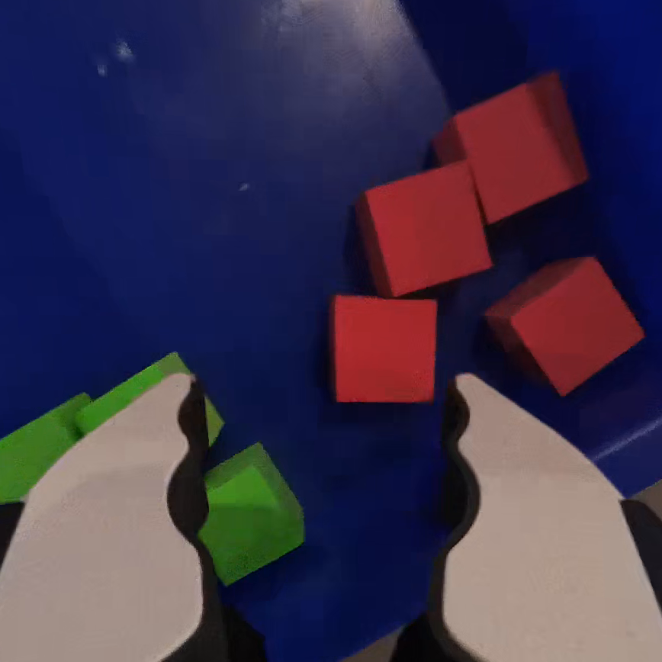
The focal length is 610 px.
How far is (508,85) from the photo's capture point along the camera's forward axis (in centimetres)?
17.3

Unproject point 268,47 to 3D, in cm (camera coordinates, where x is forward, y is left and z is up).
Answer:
(16.9, 1.6, 6.9)

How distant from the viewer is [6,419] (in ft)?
0.570

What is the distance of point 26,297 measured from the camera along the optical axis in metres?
0.171

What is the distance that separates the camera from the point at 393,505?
169 millimetres

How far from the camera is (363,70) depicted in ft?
0.558

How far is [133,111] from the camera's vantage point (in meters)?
0.169

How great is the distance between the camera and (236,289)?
174 millimetres

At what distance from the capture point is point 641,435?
0.437ft

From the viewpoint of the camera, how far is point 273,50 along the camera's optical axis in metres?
0.169
